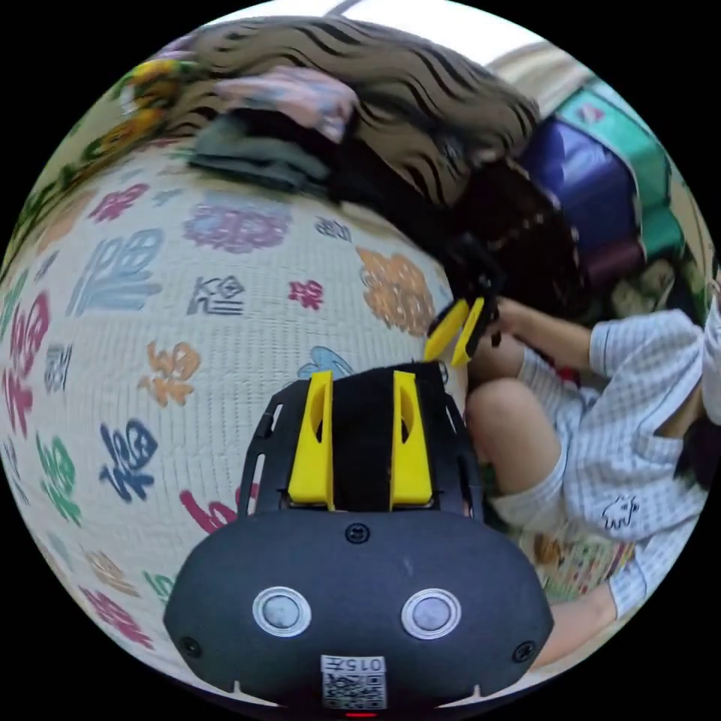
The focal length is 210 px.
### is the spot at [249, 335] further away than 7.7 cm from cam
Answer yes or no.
yes

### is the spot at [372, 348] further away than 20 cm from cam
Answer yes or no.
yes

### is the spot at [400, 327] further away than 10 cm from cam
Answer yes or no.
yes

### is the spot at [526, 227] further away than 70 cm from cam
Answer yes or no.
no

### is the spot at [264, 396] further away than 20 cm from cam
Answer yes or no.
no

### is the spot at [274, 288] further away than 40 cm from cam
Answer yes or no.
no

